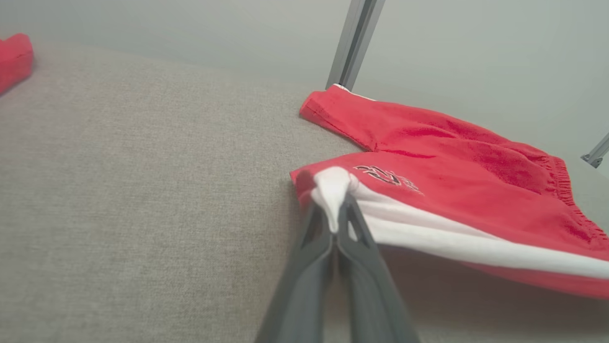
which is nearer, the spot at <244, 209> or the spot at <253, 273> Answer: Of the spot at <244, 209> and the spot at <253, 273>, the one in front from the camera's view is the spot at <253, 273>.
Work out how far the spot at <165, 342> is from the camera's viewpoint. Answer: From the viewpoint of this photo, the spot at <165, 342> is 0.14 m away.
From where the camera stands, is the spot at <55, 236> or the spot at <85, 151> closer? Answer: When the spot at <55, 236> and the spot at <85, 151> are compared by distance to the camera, the closer is the spot at <55, 236>.
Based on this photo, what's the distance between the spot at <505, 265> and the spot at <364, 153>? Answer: Straight-line distance, the spot at <505, 265> to the spot at <364, 153>: 0.17 m.
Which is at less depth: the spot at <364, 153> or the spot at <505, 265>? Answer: Comparing the spot at <364, 153> and the spot at <505, 265>, the smaller distance from the camera belongs to the spot at <505, 265>.
